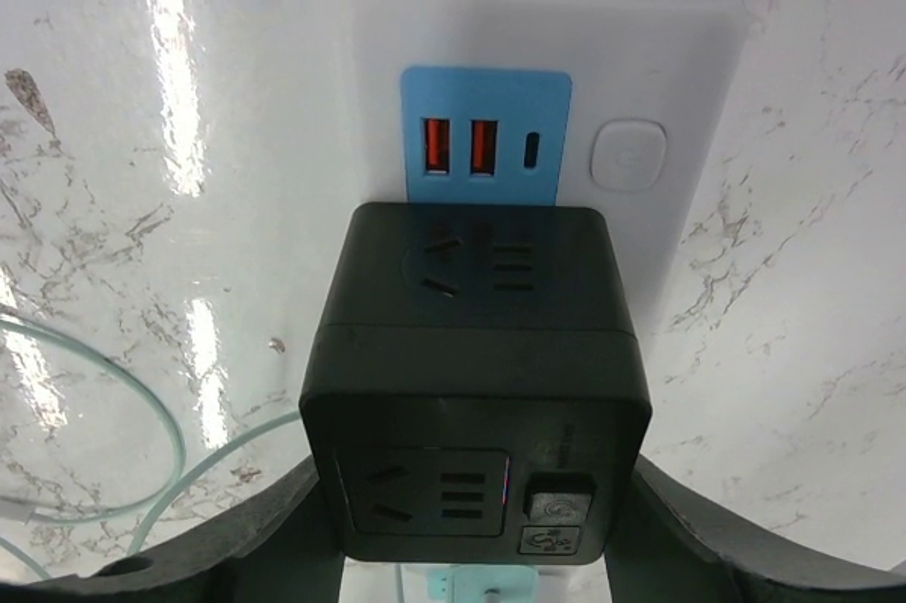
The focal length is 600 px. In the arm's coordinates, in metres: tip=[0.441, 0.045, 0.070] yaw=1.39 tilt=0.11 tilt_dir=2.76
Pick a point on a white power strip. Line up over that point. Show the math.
White power strip: pixel (652, 64)
Spot straight below the gripper: (474, 447)
Error right in the image ≈ 0.046 m
Error up in the image ≈ 0.073 m
Image right, in the arm's axes = (cos(yaw), sin(yaw)) = (cos(1.39), sin(1.39)) = (0.180, 0.984)
Image up, in the arm's axes = (-sin(yaw), cos(yaw)) = (-0.984, 0.180)
Move = error right × image right + error up × image up = 0.046 × (0.180, 0.984) + 0.073 × (-0.984, 0.180) = (-0.064, 0.058) m
Goal = tip + move = (0.441, 0.045) + (-0.064, 0.058) = (0.377, 0.103) m
Length of the move = √((-0.064)² + 0.058²) = 0.086 m
Lined up before moving (within 0.02 m)? 0.086 ≥ 0.02, so no
